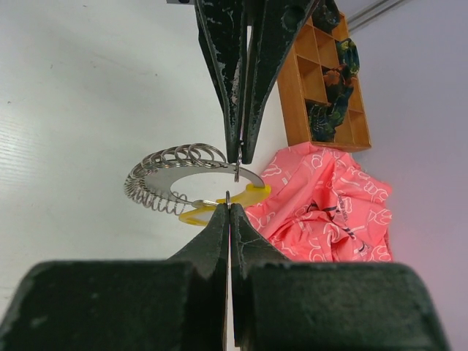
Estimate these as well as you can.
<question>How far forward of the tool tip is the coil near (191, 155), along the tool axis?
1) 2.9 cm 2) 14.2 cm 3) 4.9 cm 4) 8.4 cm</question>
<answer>1)</answer>
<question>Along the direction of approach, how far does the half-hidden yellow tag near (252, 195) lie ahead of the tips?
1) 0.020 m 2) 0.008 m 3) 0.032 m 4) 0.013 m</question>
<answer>3)</answer>
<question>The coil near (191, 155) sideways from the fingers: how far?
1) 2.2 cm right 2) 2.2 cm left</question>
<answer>2)</answer>
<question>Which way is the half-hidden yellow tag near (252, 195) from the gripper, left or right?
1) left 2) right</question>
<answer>2)</answer>
